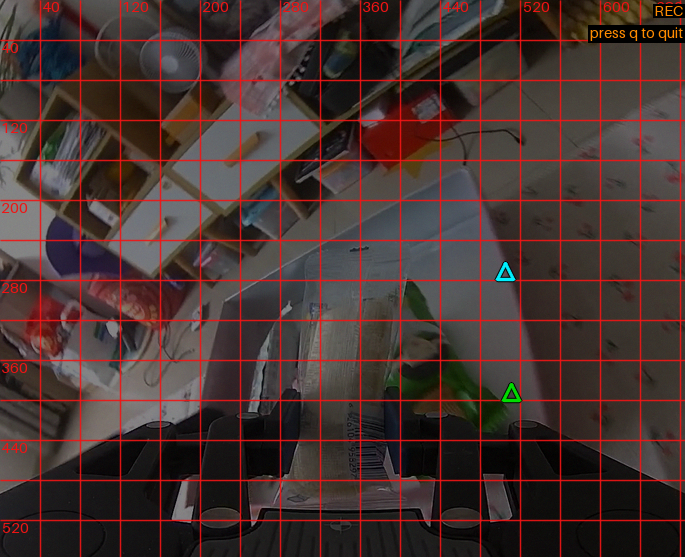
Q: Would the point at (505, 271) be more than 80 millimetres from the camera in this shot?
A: Yes
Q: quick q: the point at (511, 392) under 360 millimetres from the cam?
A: Yes
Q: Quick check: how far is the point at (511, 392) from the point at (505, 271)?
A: Approx. 66 millimetres
